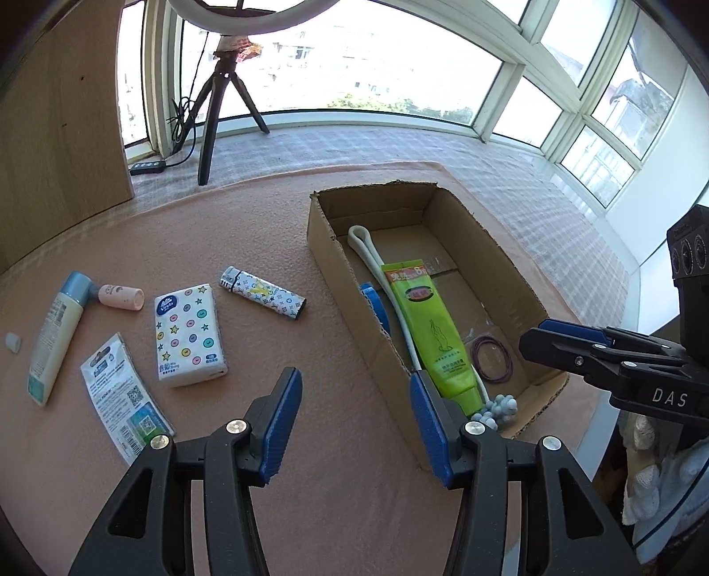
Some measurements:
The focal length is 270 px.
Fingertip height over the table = 0.088 metres
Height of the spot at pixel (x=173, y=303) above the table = 0.029 metres
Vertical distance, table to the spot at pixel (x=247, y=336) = 0.000 metres
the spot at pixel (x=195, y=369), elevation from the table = 0.027 metres
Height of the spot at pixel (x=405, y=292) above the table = 0.029 metres
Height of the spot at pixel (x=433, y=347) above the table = 0.027 metres
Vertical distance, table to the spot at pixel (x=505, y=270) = 0.056 metres
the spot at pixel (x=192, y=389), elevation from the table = 0.000 metres
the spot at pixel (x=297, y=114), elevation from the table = 0.019 metres
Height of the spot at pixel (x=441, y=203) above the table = 0.051 metres
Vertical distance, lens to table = 0.213 metres
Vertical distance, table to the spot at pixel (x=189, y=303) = 0.029 metres
